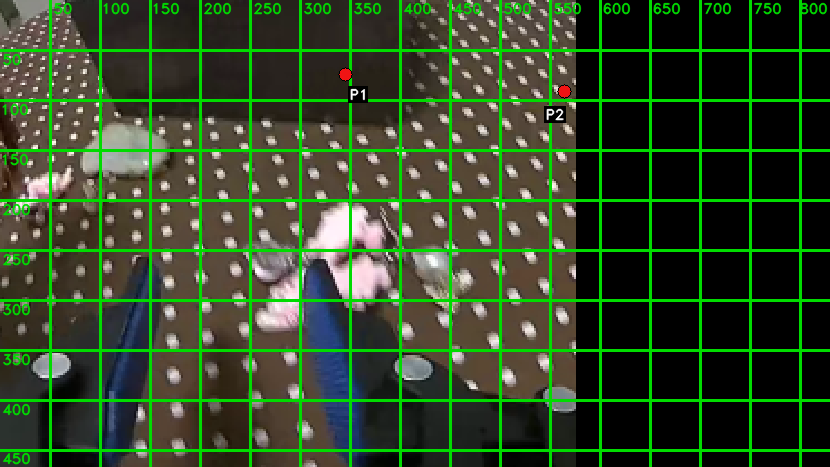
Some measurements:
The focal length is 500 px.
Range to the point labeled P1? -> The estimated depth of the point labeled P1 from the camera is 0.184 meters.
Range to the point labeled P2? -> In this image, the depth of the point labeled P2 is roughly 0.194 meters.
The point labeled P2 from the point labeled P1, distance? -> The distance separating the point labeled P2 and the point labeled P1 is roughly 0.102 meters.
